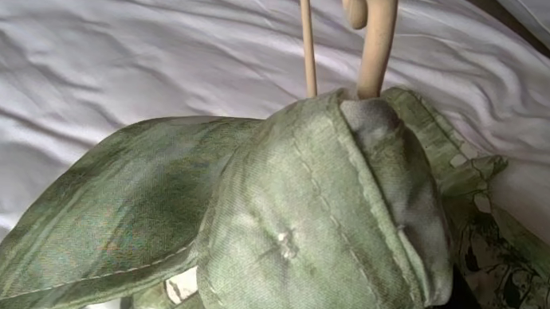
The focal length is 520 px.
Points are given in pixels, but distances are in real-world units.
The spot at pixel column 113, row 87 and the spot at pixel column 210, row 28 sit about 12.0 cm from each other.
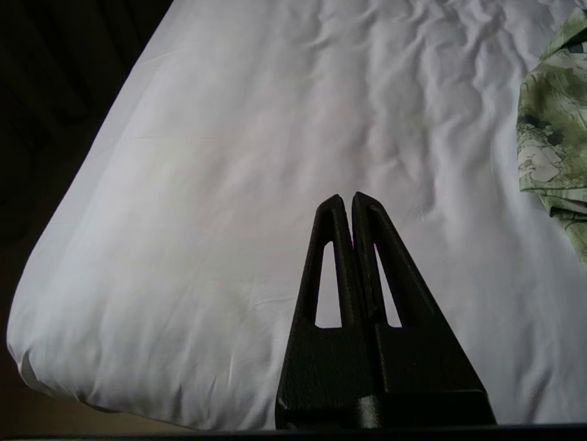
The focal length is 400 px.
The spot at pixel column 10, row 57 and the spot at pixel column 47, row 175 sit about 33.7 cm from each other.
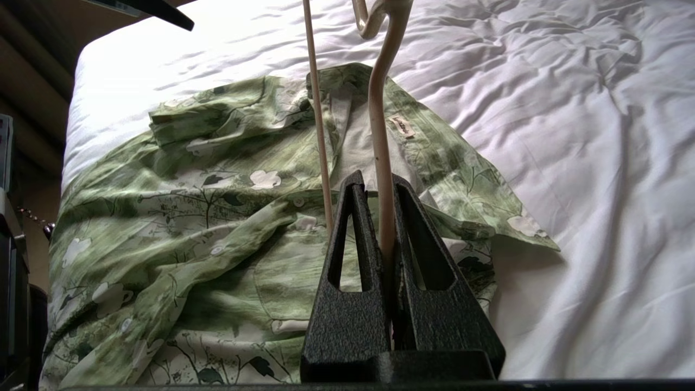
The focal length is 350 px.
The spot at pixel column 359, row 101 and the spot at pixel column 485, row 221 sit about 25.4 cm from each other.
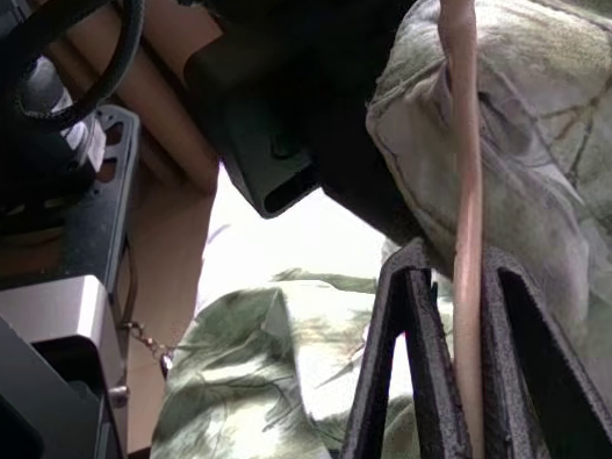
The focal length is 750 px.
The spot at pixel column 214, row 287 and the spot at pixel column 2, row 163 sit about 24.1 cm from each other.
